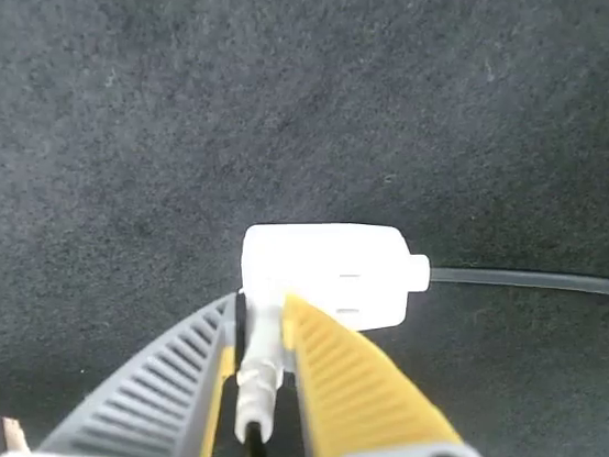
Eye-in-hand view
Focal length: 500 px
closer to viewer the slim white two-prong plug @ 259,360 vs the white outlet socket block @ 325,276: the slim white two-prong plug
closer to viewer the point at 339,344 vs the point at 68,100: the point at 339,344
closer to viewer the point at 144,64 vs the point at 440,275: the point at 144,64
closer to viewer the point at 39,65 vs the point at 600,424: the point at 39,65
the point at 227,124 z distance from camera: 14.8 centimetres
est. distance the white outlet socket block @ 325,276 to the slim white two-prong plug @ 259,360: 3.7 centimetres
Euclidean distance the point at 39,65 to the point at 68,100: 1.2 centimetres
